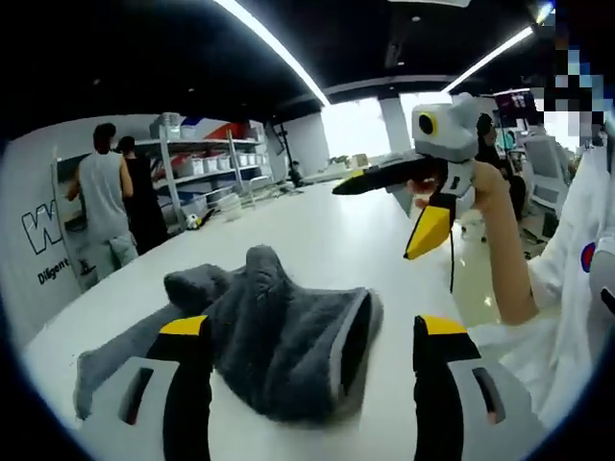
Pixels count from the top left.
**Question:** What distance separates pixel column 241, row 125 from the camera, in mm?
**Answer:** 4629

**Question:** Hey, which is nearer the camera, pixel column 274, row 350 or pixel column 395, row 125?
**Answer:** pixel column 274, row 350

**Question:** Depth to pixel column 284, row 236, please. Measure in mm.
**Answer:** 544

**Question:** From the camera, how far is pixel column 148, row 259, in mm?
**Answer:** 668

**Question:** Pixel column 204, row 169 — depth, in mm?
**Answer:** 2670

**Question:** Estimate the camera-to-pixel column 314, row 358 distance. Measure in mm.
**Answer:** 139

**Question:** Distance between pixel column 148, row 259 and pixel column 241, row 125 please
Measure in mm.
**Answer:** 5025

